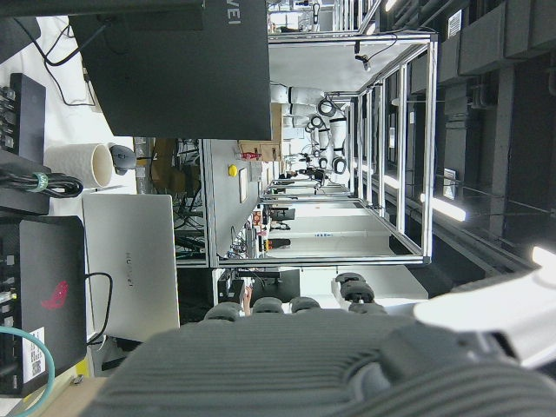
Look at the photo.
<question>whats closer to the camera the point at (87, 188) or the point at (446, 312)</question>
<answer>the point at (446, 312)</answer>
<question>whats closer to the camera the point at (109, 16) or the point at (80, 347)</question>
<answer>the point at (109, 16)</answer>
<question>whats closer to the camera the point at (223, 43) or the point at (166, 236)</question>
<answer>the point at (223, 43)</answer>
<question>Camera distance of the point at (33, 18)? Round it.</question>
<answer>67 cm</answer>
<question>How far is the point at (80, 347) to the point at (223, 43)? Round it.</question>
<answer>60 cm</answer>
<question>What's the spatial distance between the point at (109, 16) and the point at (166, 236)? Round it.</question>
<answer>41 cm</answer>
